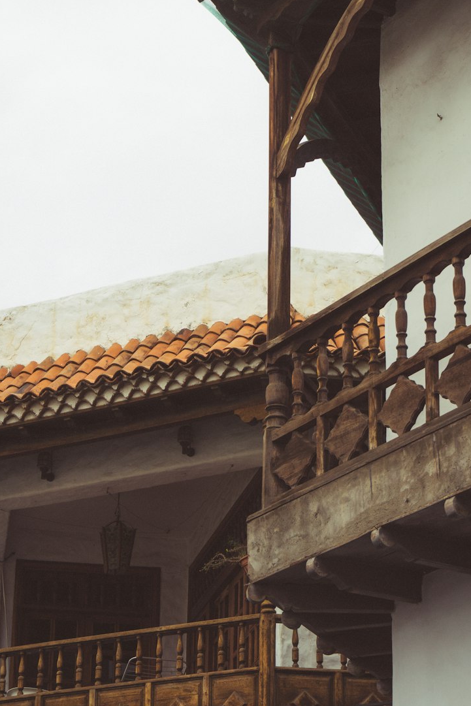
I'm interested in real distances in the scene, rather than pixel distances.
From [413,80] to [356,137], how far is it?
1.44 metres

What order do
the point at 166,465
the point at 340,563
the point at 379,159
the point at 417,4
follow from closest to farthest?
the point at 340,563 < the point at 417,4 < the point at 379,159 < the point at 166,465

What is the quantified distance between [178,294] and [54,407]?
2536 millimetres

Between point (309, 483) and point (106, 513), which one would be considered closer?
point (309, 483)

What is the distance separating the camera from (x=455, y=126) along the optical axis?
26.9ft

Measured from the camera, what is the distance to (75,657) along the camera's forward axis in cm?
1406

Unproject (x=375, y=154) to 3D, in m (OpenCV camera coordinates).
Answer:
(0.97, -1.37, 10.27)

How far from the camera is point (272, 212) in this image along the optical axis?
326 inches

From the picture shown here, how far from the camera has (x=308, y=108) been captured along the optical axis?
812cm

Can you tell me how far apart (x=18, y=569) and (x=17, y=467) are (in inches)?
52.4

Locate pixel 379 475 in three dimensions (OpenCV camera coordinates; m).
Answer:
(0.67, 0.57, 6.83)

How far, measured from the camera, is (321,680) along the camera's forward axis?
10712 mm

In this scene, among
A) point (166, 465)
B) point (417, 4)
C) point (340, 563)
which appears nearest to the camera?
point (340, 563)

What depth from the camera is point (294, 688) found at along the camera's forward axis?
10644mm

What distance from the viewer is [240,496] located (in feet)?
43.4

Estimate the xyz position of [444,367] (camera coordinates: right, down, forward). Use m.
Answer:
(1.07, 0.07, 7.54)

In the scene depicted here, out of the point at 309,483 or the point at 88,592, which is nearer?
the point at 309,483

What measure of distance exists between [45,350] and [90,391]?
2767 mm

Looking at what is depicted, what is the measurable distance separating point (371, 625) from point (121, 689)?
151 inches

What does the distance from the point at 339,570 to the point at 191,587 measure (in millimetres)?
7652

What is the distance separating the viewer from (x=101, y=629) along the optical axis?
46.1 feet

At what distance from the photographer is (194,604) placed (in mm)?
14360

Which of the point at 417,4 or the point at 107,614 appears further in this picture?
the point at 107,614
